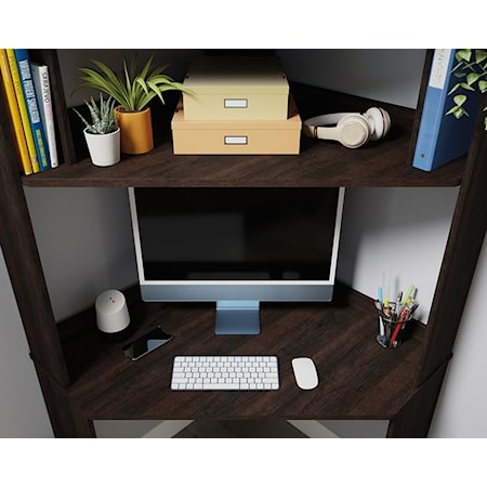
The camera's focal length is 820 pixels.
depth of the blue book at <442, 124>
(in m) Round it. 1.9
what depth is the beige storage box at <236, 134> at
(in m) Round it. 2.0
Kindly provide the distance between the blue book at <442, 124> and the computer monitor at <237, 248>. (in m) Round it. 0.7
Distance from camera to the computer monitor: does it exceed 1.8 m? Reply YES or NO. YES
Please give distance of the beige storage box at <236, 134> from pixel <482, 364>. (in m) Round it. 1.0
What's the length of the vector from pixel <382, 356> to pixel <150, 400>? (in m) Round it. 0.7
If I'm looking through this camera, how far away is pixel <482, 364>? (in m) Round it. 2.3
